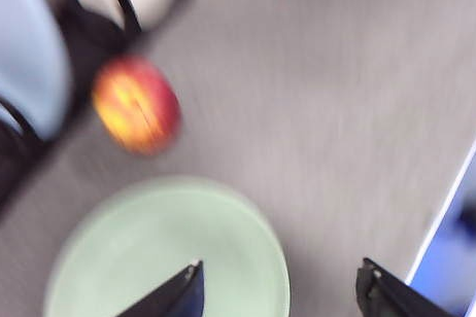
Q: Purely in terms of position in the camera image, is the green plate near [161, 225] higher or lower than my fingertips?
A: higher
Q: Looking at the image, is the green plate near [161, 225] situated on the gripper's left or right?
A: left
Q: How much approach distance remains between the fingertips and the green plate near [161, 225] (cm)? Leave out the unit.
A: 27.6
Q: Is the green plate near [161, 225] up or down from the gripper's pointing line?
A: down
